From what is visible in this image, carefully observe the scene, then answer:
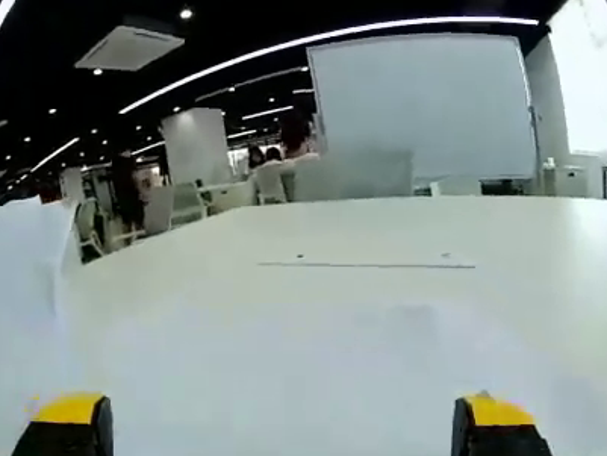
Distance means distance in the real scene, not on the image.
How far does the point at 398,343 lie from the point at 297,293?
0.14m

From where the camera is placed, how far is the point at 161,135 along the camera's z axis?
14.991 feet

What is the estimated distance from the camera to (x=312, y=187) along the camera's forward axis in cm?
117.2

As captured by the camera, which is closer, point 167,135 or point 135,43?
point 135,43

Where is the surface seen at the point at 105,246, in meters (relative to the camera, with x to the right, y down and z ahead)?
(-1.791, 0.129, 2.503)

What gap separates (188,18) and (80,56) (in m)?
1.22

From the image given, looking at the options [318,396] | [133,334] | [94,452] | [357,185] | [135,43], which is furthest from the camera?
[135,43]

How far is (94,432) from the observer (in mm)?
64

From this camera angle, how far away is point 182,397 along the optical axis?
170 mm

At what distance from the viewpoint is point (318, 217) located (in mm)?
762

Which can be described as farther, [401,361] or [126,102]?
[126,102]

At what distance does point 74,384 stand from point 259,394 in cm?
15.2

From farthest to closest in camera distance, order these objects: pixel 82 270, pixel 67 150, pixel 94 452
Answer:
pixel 67 150 > pixel 82 270 > pixel 94 452

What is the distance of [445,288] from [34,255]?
15.80 inches

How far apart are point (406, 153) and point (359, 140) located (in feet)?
0.82

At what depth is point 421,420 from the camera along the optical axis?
0.437 ft

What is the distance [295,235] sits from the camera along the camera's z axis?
585mm

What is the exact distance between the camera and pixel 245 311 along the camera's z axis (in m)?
0.29

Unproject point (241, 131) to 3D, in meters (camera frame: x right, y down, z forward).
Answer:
(-0.982, -1.587, 4.967)

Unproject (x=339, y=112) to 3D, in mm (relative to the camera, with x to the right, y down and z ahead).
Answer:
(145, -452, 1193)

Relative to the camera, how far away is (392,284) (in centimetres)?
31.6

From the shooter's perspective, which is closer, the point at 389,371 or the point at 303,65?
the point at 389,371

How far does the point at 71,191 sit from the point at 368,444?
5.73 meters
